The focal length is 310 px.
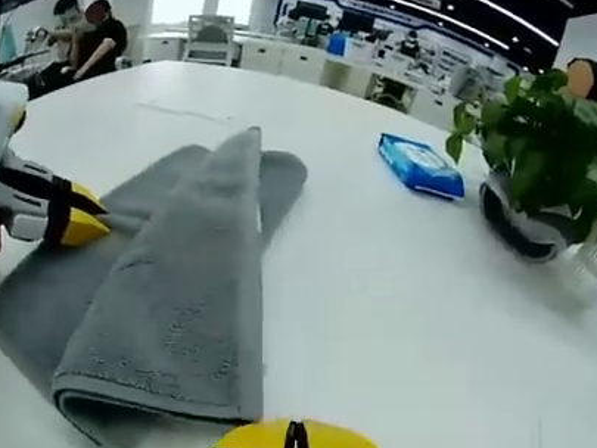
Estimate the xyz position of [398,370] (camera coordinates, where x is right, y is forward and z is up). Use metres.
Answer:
(0.074, 0.199, -0.104)

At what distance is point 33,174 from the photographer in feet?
0.644

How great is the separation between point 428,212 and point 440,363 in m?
0.238

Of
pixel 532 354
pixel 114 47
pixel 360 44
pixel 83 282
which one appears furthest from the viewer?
pixel 360 44

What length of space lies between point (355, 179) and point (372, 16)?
5.435 m

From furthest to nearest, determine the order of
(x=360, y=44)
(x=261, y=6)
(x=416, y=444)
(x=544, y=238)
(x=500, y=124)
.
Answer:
(x=261, y=6)
(x=360, y=44)
(x=500, y=124)
(x=544, y=238)
(x=416, y=444)

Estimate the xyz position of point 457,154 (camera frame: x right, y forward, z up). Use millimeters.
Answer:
(282, 498, 134)

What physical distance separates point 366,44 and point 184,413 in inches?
133.03

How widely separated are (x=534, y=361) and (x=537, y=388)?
0.033 m

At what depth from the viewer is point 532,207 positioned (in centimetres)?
34.3

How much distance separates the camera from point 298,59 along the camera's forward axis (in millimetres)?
2502

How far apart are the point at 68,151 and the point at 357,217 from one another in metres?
0.425

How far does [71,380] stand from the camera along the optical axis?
0.102 meters

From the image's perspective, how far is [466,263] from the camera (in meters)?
0.329

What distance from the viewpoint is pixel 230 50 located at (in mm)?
2518

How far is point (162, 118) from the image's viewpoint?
0.498 metres

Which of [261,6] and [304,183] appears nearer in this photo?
[304,183]

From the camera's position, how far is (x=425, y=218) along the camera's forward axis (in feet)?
1.271

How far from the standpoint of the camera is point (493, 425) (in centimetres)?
16.8

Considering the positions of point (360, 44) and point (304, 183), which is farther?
point (360, 44)

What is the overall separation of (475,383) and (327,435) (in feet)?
0.611

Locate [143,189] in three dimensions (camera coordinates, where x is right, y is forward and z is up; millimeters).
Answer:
(-162, 299, 41)

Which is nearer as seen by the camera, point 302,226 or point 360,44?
point 302,226
